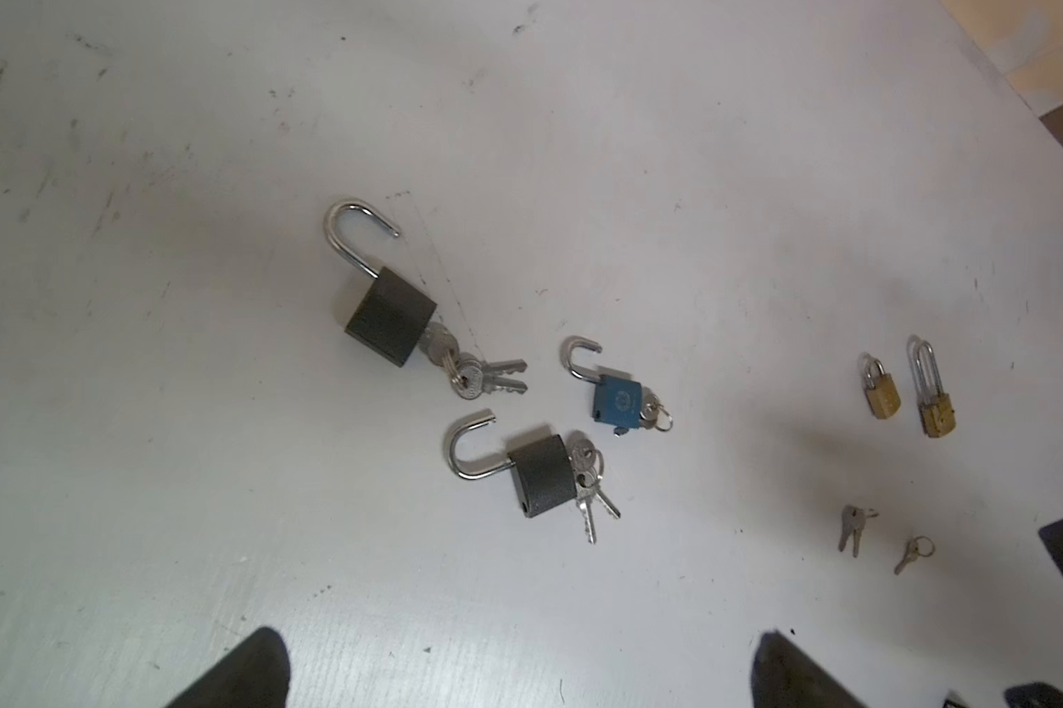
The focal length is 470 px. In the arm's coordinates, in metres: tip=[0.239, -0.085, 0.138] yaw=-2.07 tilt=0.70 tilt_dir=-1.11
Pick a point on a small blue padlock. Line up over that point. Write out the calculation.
Small blue padlock: pixel (627, 407)
Spot straight below the gripper: (392, 539)
Offset right in the picture: about 0.121 m
Offset up in the picture: about 0.057 m
Picture right, in the arm's axes = (cos(yaw), sin(yaw)) = (cos(-2.07), sin(-2.07)) = (-0.479, -0.878)
Picture up, in the arm's axes = (-sin(yaw), cos(yaw)) = (0.878, -0.479)
Move = offset right * picture right + offset up * picture up = 0.121 * (-0.479, -0.878) + 0.057 * (0.878, -0.479) = (-0.008, -0.134) m
Target = tip + move = (0.239, -0.085) + (-0.008, -0.134) = (0.231, -0.219) m
Distance to move = sqrt((-0.008)^2 + (-0.134)^2) = 0.134 m
Lined up already (within 0.02 m)? 0.134 >= 0.02, so no
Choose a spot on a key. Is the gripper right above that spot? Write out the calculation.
Key: pixel (855, 518)
Spot straight below the gripper: (392, 539)
Offset right in the picture: about 0.330 m
Offset up in the picture: about -0.015 m, ignoring height (the point only appears above the landing spot because of the viewpoint)
Picture right, in the arm's axes = (cos(yaw), sin(yaw)) = (cos(-2.07), sin(-2.07)) = (-0.479, -0.878)
Picture up, in the arm's axes = (-sin(yaw), cos(yaw)) = (0.878, -0.479)
Move = offset right * picture right + offset up * picture up = 0.330 * (-0.479, -0.878) + (-0.015) * (0.878, -0.479) = (-0.171, -0.283) m
Target = tip + move = (0.239, -0.085) + (-0.171, -0.283) = (0.068, -0.368) m
Distance to move = sqrt((-0.171)^2 + (-0.283)^2) = 0.331 m
Lined up (within 0.02 m)? 0.331 >= 0.02, so no
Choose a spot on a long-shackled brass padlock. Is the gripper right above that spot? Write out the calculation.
Long-shackled brass padlock: pixel (935, 401)
Spot straight below the gripper: (392, 539)
Offset right in the picture: about 0.428 m
Offset up in the picture: about 0.066 m
Picture right, in the arm's axes = (cos(yaw), sin(yaw)) = (cos(-2.07), sin(-2.07)) = (-0.479, -0.878)
Picture up, in the arm's axes = (-sin(yaw), cos(yaw)) = (0.878, -0.479)
Move = offset right * picture right + offset up * picture up = 0.428 * (-0.479, -0.878) + 0.066 * (0.878, -0.479) = (-0.147, -0.407) m
Target = tip + move = (0.239, -0.085) + (-0.147, -0.407) = (0.092, -0.492) m
Distance to move = sqrt((-0.147)^2 + (-0.407)^2) = 0.433 m
Lined up (within 0.02 m)? 0.433 >= 0.02, so no
